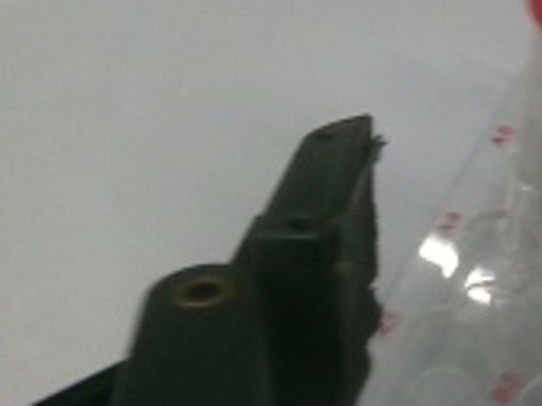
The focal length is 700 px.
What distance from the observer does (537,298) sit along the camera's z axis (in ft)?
0.625

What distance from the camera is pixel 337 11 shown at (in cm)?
26.6

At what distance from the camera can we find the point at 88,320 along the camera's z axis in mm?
224

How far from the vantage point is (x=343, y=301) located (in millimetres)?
78

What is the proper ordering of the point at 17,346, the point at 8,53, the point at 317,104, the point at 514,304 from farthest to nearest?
the point at 8,53, the point at 317,104, the point at 17,346, the point at 514,304

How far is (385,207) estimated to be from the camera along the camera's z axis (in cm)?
22.1

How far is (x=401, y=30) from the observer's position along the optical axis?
255 mm

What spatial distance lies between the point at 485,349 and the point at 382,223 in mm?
51

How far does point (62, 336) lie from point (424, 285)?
0.105 meters

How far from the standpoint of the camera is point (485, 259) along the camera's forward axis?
0.664 feet

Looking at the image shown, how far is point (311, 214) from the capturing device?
7.8 cm

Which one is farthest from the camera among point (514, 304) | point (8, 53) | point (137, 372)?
point (8, 53)

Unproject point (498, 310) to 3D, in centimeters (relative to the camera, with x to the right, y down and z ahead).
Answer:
(6.4, 3.1, 19.3)

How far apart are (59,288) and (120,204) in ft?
0.101

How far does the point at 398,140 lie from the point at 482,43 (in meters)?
0.052

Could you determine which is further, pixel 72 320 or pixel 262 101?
pixel 262 101

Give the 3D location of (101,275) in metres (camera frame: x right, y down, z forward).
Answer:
(-0.049, 0.021, 0.231)

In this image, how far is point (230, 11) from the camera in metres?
0.277

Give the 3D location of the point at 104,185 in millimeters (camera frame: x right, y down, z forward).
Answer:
(-52, -7, 247)

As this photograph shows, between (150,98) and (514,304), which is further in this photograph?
(150,98)

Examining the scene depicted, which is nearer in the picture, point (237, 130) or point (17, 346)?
point (17, 346)

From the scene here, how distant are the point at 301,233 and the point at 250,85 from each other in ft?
0.613

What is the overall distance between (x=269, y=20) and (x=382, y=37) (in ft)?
0.146
